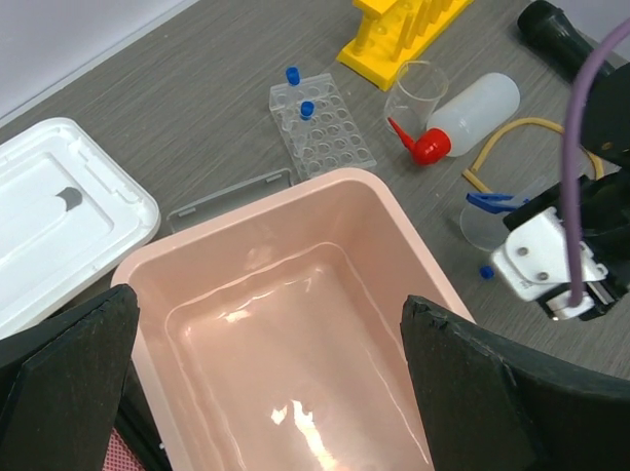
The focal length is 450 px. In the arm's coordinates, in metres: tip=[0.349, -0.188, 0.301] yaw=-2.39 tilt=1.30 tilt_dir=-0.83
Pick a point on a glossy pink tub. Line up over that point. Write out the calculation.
Glossy pink tub: at (275, 286)
Going straight down, the gripper lands at: (258, 396)
Gap right in the picture ≈ 0.016 m
Gap up in the picture ≈ 0.105 m
Picture right, in the arm's axes = (cos(yaw), sin(yaw)) = (cos(-2.39), sin(-2.39)) = (-0.731, -0.683)
Picture up, in the arm's axes = (-sin(yaw), cos(yaw)) = (0.683, -0.731)
Move = gap right × picture right + gap up × picture up = 0.016 × (-0.731, -0.683) + 0.105 × (0.683, -0.731) = (0.060, -0.088) m
Goal = tip + move = (0.349, -0.188) + (0.060, -0.088) = (0.409, -0.276) m
Length of the move = √(0.060² + (-0.088)²) = 0.107 m
Lined up before moving (within 0.02 m)? 0.107 ≥ 0.02, so no
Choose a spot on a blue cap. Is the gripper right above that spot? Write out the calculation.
Blue cap: at (294, 77)
Going straight down, the gripper lands at: (258, 396)
Gap right in the picture ≈ 0.030 m
Gap up in the picture ≈ 0.295 m
Picture right, in the arm's axes = (cos(yaw), sin(yaw)) = (cos(-2.39), sin(-2.39)) = (-0.731, -0.683)
Picture up, in the arm's axes = (-sin(yaw), cos(yaw)) = (0.683, -0.731)
Move = gap right × picture right + gap up × picture up = 0.030 × (-0.731, -0.683) + 0.295 × (0.683, -0.731) = (0.180, -0.236) m
Goal = tip + move = (0.349, -0.188) + (0.180, -0.236) = (0.529, -0.424) m
Length of the move = √(0.180² + (-0.236)²) = 0.297 m
Lined up (within 0.02 m)? 0.297 ≥ 0.02, so no
